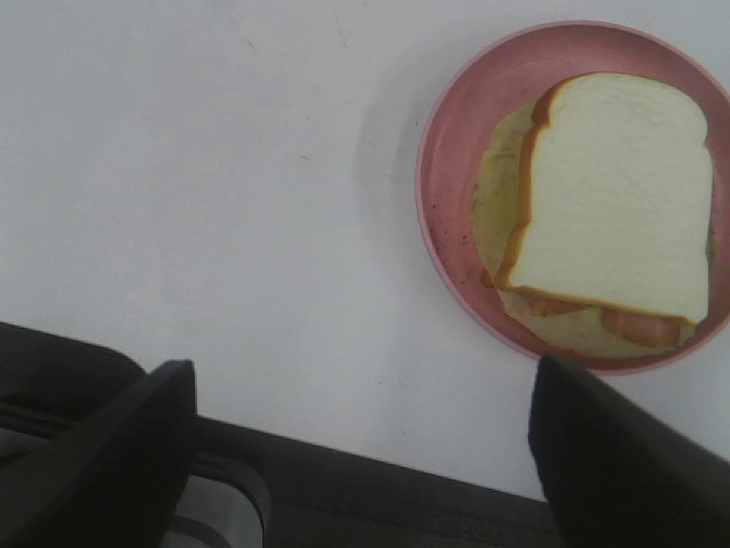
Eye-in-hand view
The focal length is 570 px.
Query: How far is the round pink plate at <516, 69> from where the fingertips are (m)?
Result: ~0.294 m.
